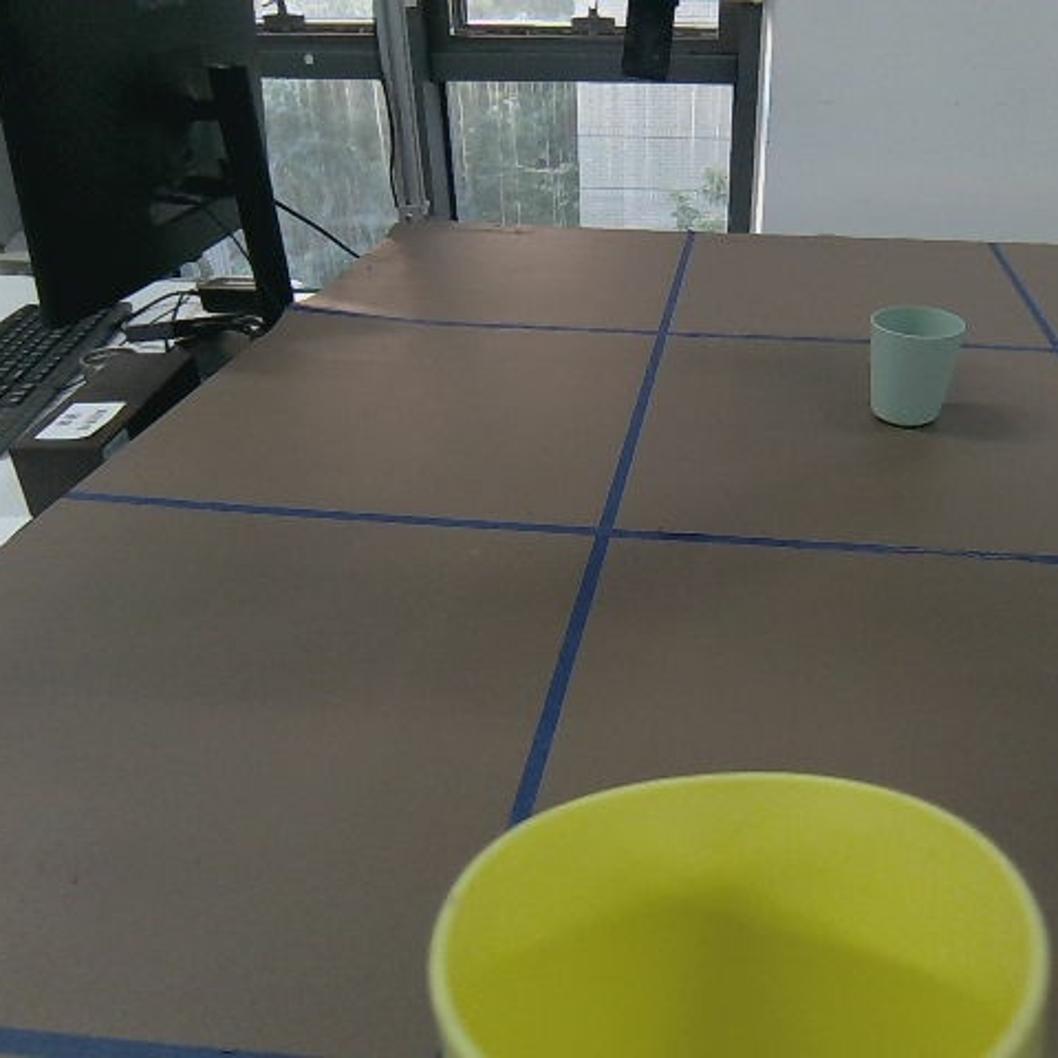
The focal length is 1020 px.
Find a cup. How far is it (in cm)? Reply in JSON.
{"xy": [915, 340], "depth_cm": 82.2}
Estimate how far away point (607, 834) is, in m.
0.176
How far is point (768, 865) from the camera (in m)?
0.179
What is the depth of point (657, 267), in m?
1.244
